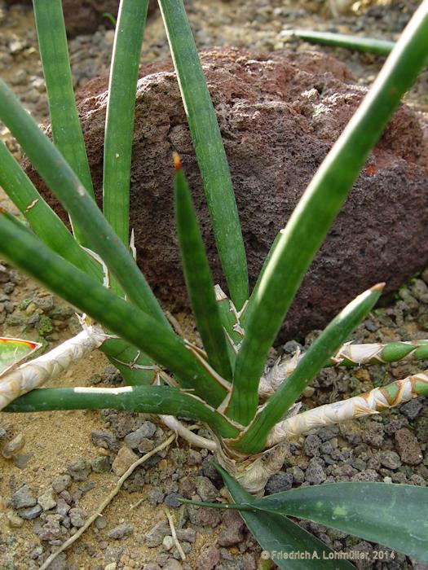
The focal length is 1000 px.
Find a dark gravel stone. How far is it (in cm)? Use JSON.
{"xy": [408, 447], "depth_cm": 72.7}
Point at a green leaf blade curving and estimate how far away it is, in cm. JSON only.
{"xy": [199, 277], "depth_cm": 54.6}
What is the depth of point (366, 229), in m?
0.799
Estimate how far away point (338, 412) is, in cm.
63.2
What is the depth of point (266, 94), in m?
0.810
